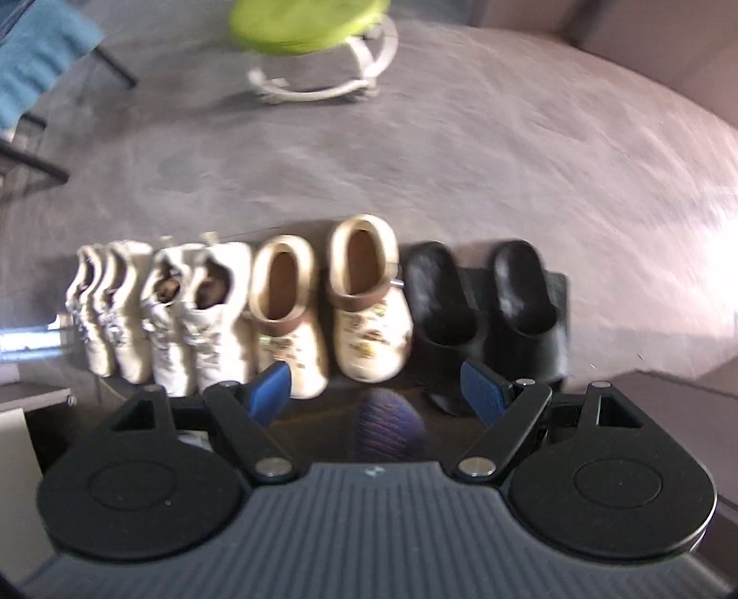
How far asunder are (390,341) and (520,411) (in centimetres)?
42.7

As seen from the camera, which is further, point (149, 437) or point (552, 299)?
point (552, 299)

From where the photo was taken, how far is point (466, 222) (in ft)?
1.87

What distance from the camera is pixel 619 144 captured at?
1.804ft

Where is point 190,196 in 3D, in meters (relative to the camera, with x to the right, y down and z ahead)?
(-0.359, -0.205, 0.610)

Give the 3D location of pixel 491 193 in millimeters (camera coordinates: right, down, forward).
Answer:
(216, -187, 568)

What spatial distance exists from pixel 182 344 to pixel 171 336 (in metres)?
0.02

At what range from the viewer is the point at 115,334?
0.51 meters

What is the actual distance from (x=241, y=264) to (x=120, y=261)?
0.25 metres

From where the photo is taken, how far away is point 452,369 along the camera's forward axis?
520 mm

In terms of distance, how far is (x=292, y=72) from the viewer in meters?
0.61

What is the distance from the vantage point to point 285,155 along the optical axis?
60.0cm

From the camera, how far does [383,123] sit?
0.59 metres

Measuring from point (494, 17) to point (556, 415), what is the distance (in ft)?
2.69

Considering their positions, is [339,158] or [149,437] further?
[339,158]

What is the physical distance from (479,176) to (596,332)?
0.36 m

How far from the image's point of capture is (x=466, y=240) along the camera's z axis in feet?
1.86

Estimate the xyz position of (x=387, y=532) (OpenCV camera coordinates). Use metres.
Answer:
(0.003, 0.035, 0.044)

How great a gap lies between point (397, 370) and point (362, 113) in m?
0.47

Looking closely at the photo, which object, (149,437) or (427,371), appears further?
(427,371)

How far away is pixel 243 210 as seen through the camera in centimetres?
60.0
